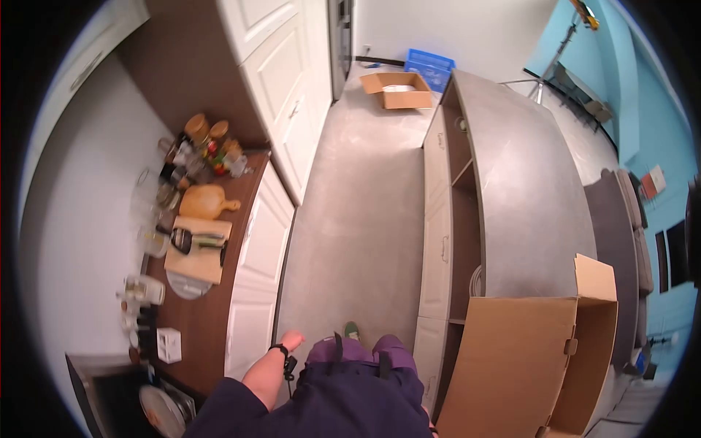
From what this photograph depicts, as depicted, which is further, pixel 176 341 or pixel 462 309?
pixel 462 309

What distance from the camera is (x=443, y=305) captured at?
3.312ft

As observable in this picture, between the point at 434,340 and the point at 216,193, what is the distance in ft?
4.06

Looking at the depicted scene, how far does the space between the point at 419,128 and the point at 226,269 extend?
1972mm

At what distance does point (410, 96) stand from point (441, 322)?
6.659 feet

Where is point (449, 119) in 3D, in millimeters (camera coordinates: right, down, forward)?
(593, -744, 1299)

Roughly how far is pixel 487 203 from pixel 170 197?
4.550 ft

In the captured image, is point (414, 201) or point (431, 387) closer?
point (431, 387)

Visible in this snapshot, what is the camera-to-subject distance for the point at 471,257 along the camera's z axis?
3.307 ft

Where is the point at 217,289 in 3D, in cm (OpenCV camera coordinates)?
(-54.6, 22.2, 70.6)

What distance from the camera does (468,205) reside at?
1086mm

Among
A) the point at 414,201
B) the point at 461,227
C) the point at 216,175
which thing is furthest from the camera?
the point at 414,201

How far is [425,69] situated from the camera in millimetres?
2080

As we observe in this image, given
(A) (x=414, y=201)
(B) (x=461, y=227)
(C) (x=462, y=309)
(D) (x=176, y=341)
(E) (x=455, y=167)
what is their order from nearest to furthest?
(D) (x=176, y=341) < (C) (x=462, y=309) < (B) (x=461, y=227) < (E) (x=455, y=167) < (A) (x=414, y=201)

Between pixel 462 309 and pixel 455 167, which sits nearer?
pixel 462 309

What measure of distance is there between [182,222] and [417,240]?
60.12 inches

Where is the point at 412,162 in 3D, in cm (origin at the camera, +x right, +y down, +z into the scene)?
(44.2, -58.9, 186.2)

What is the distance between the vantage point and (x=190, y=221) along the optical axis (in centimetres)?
76.5

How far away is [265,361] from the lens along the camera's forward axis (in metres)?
0.46

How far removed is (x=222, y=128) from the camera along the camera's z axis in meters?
0.68

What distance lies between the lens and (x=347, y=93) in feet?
6.93

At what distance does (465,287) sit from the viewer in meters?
0.95

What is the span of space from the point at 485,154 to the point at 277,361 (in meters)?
1.08
